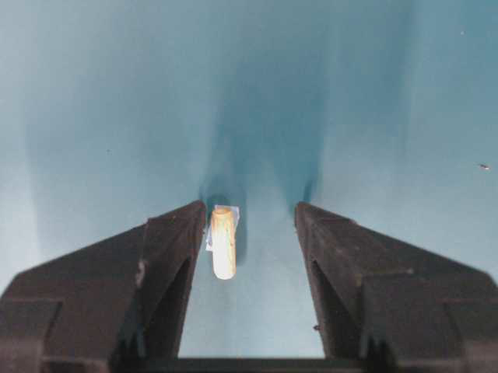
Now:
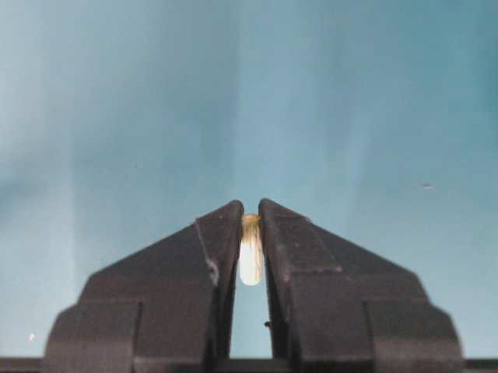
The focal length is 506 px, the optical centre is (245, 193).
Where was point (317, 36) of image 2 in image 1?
out of view
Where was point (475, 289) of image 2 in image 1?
out of view
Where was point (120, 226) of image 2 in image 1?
[91, 223]
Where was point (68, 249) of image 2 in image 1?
[28, 252]
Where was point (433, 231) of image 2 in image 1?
[496, 217]
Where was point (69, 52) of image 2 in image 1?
out of view
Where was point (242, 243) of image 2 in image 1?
moved
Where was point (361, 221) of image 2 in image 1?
[402, 207]
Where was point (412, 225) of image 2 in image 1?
[469, 211]
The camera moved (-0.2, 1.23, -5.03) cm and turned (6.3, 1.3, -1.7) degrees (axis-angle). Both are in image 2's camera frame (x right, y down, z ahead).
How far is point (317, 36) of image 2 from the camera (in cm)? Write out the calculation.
Match in image 1: out of view, so can't triangulate
Estimated depth ~ 19.3 cm
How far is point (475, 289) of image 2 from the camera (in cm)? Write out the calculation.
Match in image 1: out of view, so can't triangulate
Estimated depth ~ 22.4 cm
